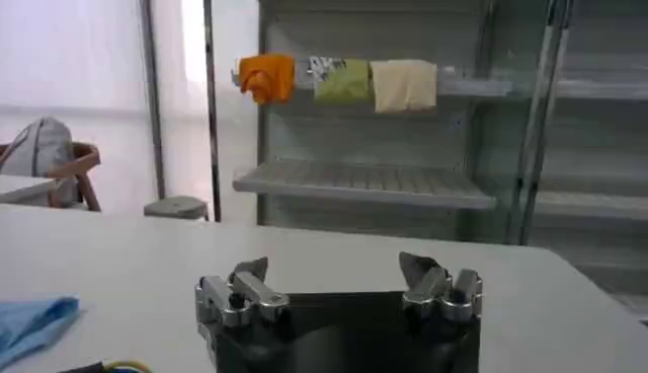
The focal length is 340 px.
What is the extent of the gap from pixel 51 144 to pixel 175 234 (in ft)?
4.678

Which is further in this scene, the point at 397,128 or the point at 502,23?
the point at 397,128

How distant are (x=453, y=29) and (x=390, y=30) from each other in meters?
0.250

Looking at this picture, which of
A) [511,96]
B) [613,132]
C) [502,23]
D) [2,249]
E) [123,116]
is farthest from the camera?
[123,116]

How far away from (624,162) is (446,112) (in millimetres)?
745

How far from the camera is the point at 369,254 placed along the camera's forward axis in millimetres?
544

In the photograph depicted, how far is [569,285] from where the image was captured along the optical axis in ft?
1.553

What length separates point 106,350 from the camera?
325 millimetres

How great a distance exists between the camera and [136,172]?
77.85 inches

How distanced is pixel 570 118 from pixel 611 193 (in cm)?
32.2

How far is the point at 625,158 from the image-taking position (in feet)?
4.419

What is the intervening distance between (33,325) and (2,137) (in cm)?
242.8

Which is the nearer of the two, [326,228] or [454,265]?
[454,265]

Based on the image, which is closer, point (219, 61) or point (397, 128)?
point (219, 61)

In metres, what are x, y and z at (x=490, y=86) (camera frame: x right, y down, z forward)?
(0.508, -0.331, 1.041)

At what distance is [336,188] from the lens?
3.859 ft

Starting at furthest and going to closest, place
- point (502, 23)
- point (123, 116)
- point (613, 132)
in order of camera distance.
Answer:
1. point (123, 116)
2. point (613, 132)
3. point (502, 23)

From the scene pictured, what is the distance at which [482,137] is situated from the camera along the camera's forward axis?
1.341m

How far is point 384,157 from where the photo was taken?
1.494 m

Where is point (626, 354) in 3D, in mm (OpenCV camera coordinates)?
(309, 167, 344)

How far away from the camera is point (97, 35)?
5.847ft

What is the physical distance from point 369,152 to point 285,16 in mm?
679

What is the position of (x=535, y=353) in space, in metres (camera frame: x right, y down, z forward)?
(0.212, 0.164, 0.340)
